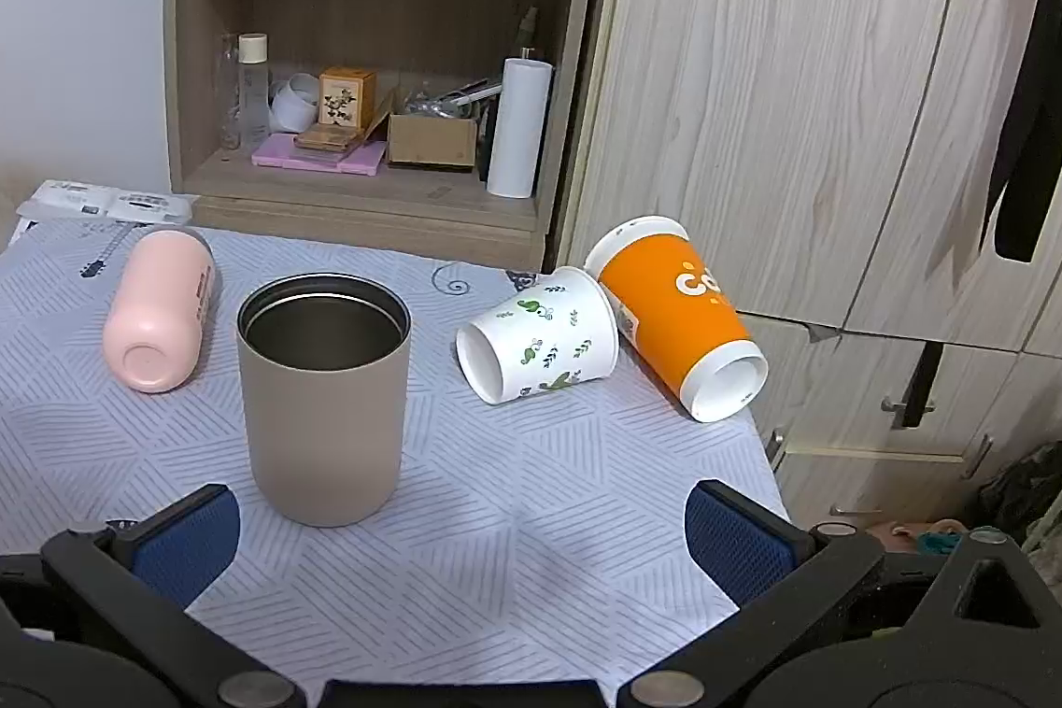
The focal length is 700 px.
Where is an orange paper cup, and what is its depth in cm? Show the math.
Location: (673, 314)
Edge pixels: (634, 346), (720, 292)
Span in the image = sqrt((720 - 634)**2 + (346 - 292)**2) = 102 px
Actual span ~ 6.7 cm
Depth = focal length * actual span / span in the image = 700 * 6.7 / 102 = 46.0 cm
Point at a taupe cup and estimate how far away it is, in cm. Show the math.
Location: (320, 344)
Edge pixels: (323, 274), (323, 526)
Span in the image = 526 - 274 = 252 px
Actual span ~ 11.9 cm
Depth = focal length * actual span / span in the image = 700 * 11.9 / 252 = 33.1 cm
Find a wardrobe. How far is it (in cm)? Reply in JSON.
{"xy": [798, 91], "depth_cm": 64.7}
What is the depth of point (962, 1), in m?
0.554
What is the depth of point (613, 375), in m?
0.453
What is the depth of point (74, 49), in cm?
106.4
